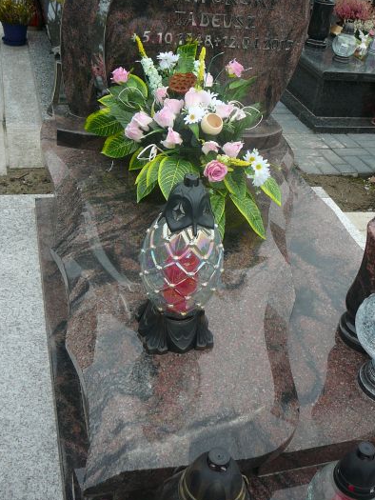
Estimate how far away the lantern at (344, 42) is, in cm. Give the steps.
Endpoints: (346, 22), (346, 62)
True span ≈ 25.0 cm
Span in pixels = 62 - 22 = 40 px
Focal length ≈ 620 px
Depth = focal length · true span / span in pixels = 620 · 25.0 / 40 = 387.5 cm
